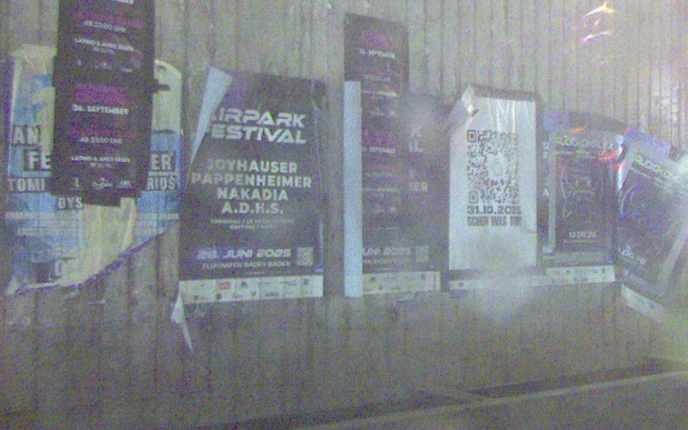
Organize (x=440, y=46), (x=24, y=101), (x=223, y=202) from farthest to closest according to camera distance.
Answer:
(x=440, y=46)
(x=223, y=202)
(x=24, y=101)

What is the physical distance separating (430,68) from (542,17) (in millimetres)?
758

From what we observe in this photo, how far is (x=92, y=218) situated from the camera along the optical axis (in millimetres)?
2535

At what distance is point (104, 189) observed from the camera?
8.34 feet

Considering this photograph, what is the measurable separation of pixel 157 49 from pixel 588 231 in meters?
2.39

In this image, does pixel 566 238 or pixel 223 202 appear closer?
pixel 223 202

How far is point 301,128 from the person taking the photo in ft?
9.69

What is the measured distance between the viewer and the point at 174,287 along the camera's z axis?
2.69 m

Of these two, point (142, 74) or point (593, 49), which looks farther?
point (593, 49)

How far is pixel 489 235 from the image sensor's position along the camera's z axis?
11.6 feet

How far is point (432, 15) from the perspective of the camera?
10.9 feet

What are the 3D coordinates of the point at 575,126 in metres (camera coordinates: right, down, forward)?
(1.17, -0.43, 3.78)

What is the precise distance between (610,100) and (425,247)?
1.45 m

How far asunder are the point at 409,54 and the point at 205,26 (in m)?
0.95

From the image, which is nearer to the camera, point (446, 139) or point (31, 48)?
point (31, 48)

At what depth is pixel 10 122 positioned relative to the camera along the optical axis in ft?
7.90

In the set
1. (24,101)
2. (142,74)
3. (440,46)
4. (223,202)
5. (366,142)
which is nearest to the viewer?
(24,101)

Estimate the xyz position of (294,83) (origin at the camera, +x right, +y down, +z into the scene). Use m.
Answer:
(-0.19, -0.50, 2.94)

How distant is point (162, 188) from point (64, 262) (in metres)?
0.41

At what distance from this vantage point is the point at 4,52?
237 cm

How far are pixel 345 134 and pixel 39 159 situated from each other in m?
1.17

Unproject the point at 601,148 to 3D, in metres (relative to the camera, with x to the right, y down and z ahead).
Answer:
(1.34, -0.34, 3.91)

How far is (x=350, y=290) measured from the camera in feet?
9.85
